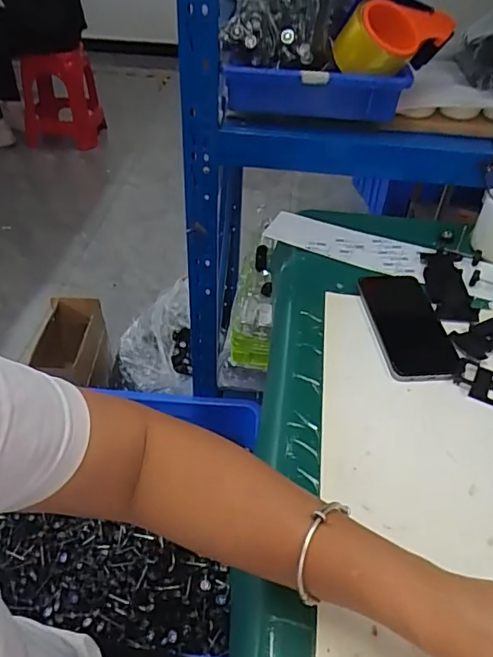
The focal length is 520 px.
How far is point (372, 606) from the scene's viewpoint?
0.971 ft

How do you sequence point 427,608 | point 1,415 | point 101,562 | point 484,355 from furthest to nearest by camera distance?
point 101,562 > point 484,355 > point 427,608 > point 1,415

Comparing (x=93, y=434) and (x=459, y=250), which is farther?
(x=459, y=250)

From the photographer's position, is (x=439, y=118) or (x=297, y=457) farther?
(x=439, y=118)

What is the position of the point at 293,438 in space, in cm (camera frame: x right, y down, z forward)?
(4.1, 9.8, 46.3)

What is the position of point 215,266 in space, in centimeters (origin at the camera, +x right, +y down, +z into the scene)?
(-5.1, -10.2, 84.8)

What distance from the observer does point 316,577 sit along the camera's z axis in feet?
1.019

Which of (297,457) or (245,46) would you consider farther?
(245,46)

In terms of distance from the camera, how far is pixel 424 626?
0.279 metres

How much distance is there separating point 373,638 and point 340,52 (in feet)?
2.125

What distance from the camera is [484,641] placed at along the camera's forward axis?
26.7 cm

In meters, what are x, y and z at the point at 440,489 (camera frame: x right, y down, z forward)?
(0.161, 0.134, 0.433)

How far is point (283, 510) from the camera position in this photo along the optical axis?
1.061 ft

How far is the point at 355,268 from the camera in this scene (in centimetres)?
65.2

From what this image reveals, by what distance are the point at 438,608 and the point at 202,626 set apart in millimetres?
704

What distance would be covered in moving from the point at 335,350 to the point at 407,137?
358 millimetres

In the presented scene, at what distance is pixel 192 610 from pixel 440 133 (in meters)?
0.841

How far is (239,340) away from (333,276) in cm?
36.2

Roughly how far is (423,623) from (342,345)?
294 millimetres

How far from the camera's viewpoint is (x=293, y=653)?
0.335m

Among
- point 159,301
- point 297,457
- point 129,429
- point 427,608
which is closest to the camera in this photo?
point 427,608

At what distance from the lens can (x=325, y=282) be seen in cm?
63.5

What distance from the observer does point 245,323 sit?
3.105 ft
